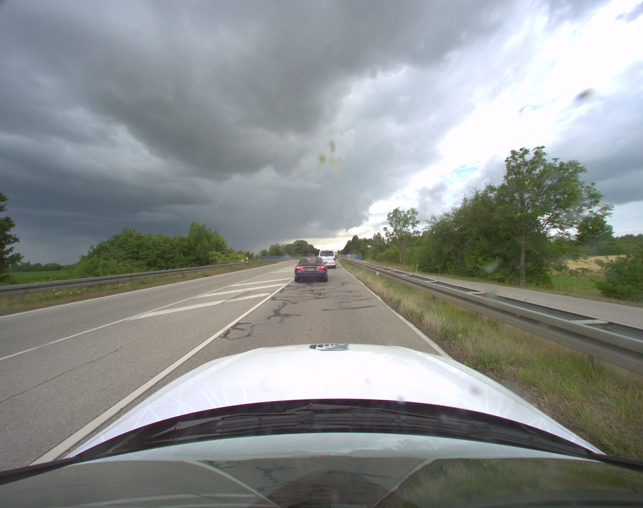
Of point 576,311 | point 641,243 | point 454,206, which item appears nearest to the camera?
point 576,311

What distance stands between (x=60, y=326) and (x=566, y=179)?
16093 millimetres

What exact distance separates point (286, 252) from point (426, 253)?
2294 inches

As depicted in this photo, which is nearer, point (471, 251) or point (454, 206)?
point (471, 251)

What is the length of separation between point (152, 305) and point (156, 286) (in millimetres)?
5893

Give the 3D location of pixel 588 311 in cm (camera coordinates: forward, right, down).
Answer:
(580, 633, 140)

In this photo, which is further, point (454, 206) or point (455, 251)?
point (455, 251)

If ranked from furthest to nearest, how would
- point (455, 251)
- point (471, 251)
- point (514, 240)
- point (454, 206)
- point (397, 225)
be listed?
point (397, 225) > point (455, 251) > point (454, 206) > point (471, 251) > point (514, 240)

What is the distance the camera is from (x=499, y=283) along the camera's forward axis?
1151 centimetres

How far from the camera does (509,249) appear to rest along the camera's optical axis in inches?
478

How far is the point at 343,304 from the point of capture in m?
7.25

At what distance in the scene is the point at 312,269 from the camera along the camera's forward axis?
12.6 metres

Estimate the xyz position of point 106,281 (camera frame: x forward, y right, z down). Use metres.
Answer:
(10.47, -9.56, 1.24)

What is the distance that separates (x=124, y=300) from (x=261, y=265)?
80.7ft

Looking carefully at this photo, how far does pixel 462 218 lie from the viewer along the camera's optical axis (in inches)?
568

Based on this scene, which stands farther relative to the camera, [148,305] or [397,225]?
[397,225]

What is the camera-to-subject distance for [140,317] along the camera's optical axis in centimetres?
609

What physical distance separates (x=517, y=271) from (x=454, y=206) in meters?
5.03

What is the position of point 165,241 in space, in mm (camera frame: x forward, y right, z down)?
(23063, -15423, -1020)

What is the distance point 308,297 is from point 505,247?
974 cm

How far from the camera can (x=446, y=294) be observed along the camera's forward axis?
207 inches

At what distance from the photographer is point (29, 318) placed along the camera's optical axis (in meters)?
6.35

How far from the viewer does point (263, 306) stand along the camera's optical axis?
23.3 ft
